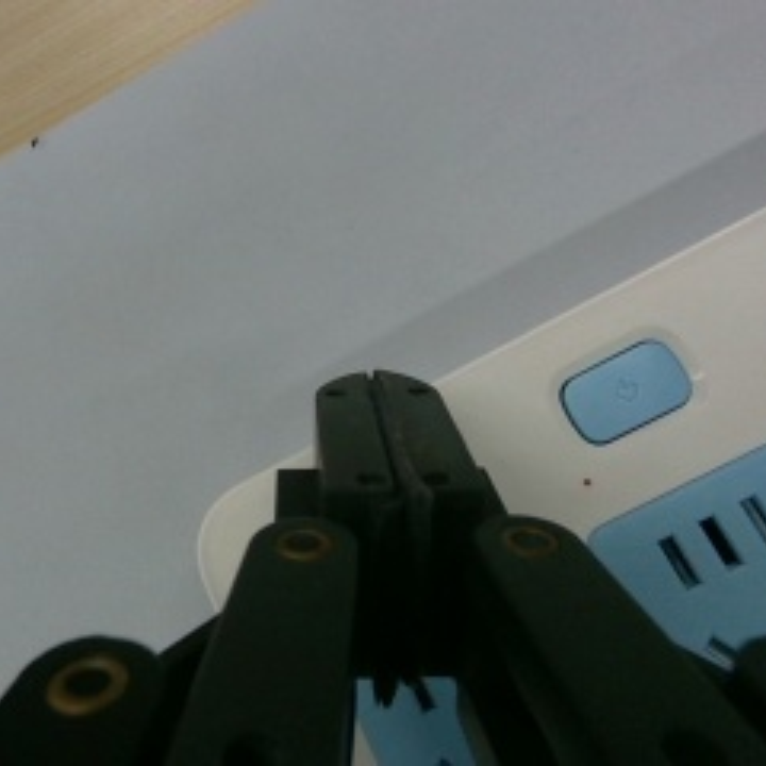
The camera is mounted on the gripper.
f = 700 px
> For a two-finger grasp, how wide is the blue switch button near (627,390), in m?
0.011 m
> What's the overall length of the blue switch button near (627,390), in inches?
It's 0.7 in long.
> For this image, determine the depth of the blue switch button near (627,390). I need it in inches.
Depth: 4.1 in.
